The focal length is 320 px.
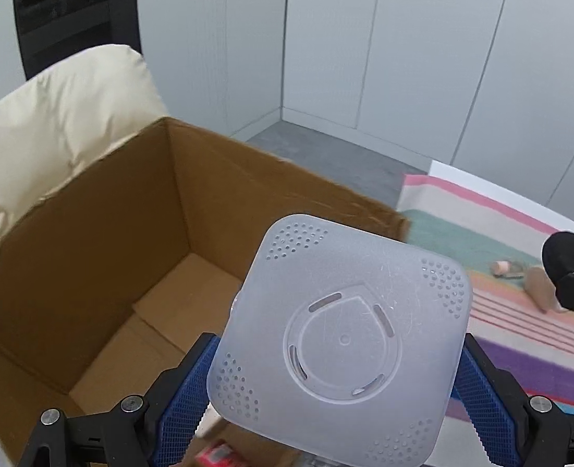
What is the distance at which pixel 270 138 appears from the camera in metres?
1.509

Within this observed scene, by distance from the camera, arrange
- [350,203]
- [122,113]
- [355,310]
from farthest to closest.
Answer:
[122,113]
[350,203]
[355,310]

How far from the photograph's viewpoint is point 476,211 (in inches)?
19.06

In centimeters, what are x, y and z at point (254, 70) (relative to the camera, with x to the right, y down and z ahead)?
(-16.3, -71.9, 128.5)

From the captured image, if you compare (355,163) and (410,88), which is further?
(355,163)

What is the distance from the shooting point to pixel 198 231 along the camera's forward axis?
0.419 m

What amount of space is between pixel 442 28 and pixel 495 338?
110.6cm

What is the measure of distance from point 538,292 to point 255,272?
0.428 metres

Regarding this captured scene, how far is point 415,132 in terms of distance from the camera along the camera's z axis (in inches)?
49.01

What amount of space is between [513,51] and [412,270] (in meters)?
1.199

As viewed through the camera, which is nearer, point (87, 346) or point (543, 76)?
point (87, 346)

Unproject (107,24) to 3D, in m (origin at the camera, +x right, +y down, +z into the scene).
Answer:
(-0.533, -0.588, 0.656)

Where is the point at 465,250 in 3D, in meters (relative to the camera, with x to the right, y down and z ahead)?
(0.263, 0.023, 0.422)

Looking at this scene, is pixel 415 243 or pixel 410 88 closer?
pixel 415 243

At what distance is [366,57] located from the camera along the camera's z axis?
1164mm

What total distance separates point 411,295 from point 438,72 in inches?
49.02

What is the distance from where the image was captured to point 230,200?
0.340 m

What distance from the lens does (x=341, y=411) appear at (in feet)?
0.285

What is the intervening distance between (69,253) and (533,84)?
1.330 metres

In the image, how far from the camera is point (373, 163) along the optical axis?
1.372m

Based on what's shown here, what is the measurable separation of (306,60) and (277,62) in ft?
0.477

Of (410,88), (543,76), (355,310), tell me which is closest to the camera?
(355,310)

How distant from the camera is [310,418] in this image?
3.45 inches
